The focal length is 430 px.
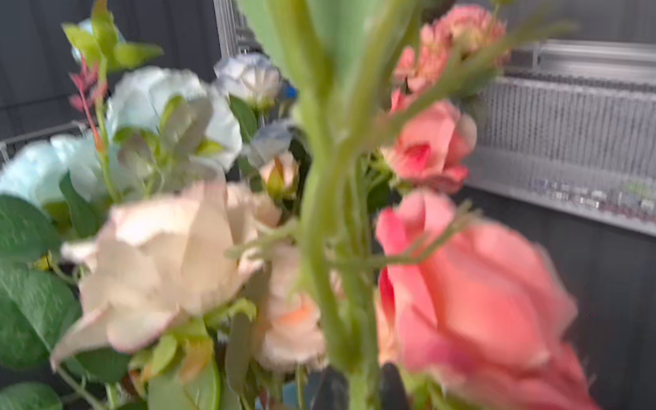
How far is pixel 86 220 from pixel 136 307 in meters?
0.063

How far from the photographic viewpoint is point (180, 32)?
27.34 inches

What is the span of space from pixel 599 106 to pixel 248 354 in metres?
0.379

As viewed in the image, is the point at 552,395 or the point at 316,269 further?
the point at 552,395

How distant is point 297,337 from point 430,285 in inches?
4.53

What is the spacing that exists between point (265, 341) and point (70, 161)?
0.409 ft

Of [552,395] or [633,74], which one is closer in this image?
[552,395]

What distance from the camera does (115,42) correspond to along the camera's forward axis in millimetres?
242

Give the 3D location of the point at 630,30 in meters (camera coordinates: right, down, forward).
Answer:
(0.295, -0.158, 0.375)

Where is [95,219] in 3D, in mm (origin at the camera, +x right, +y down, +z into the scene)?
(-111, 5, 219)

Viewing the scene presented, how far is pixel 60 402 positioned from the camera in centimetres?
21.7

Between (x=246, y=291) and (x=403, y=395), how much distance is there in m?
0.127

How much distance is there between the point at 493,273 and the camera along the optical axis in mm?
130

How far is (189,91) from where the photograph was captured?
0.243 m

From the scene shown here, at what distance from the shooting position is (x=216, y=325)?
20.1 cm

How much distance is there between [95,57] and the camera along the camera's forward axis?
0.237 meters

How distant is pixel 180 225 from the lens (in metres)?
0.179

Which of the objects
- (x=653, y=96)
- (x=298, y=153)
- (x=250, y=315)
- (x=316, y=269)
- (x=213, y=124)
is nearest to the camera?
(x=316, y=269)

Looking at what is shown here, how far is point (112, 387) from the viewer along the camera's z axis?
20.6cm

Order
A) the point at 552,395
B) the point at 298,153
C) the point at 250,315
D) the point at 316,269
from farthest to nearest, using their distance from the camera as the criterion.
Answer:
1. the point at 298,153
2. the point at 250,315
3. the point at 552,395
4. the point at 316,269

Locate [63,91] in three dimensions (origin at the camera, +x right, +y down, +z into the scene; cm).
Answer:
(-35.9, -14.9, 60.2)

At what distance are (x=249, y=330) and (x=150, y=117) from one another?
122mm

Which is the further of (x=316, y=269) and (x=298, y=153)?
(x=298, y=153)
